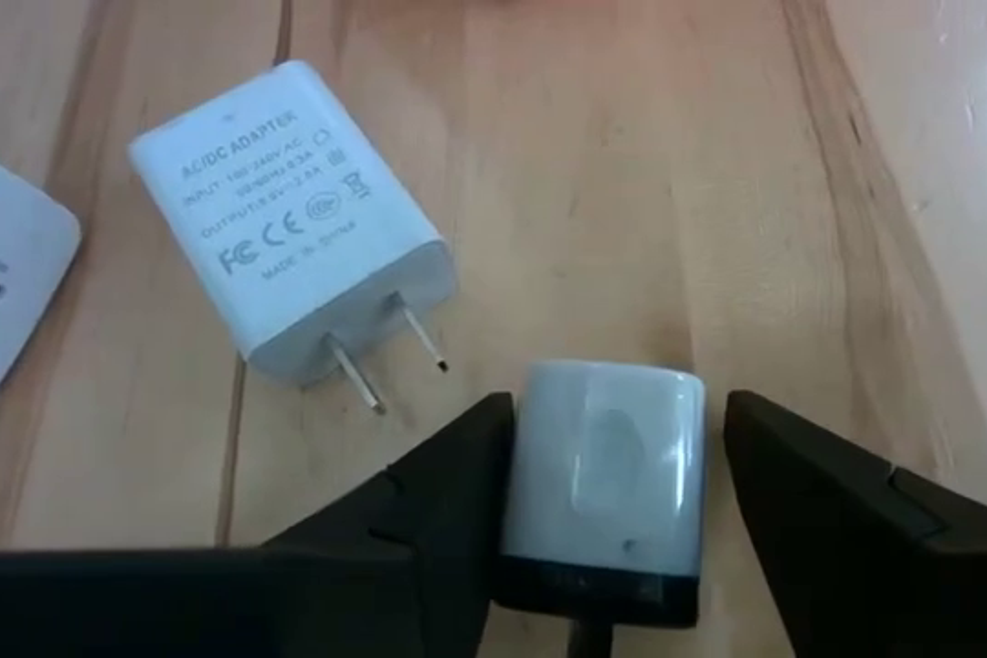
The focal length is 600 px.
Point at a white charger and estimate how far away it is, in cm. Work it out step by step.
Pixel: (313, 245)
Edge pixels: (226, 93), (370, 346)
Size in the image = sqrt((370 - 226)**2 + (346 - 93)**2) = 291 px
Real size ~ 5.0 cm
Depth = focal length * real size / size in the image = 600 * 5.0 / 291 = 10.3 cm
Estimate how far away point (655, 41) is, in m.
0.137
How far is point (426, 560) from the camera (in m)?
0.063
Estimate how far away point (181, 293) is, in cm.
12.4
